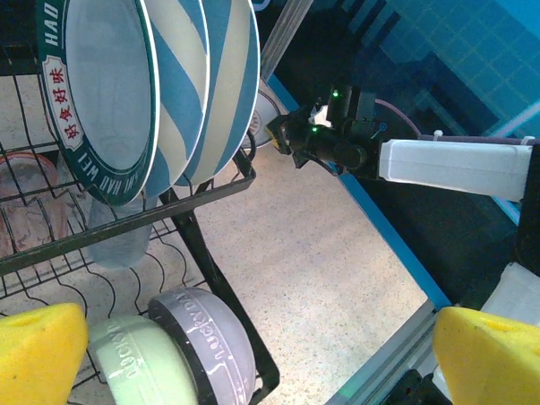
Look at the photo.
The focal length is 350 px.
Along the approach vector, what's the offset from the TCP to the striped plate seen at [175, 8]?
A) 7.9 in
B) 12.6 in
A)
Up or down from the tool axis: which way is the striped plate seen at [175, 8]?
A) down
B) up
B)
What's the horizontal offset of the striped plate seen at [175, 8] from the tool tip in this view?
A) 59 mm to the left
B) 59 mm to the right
A)
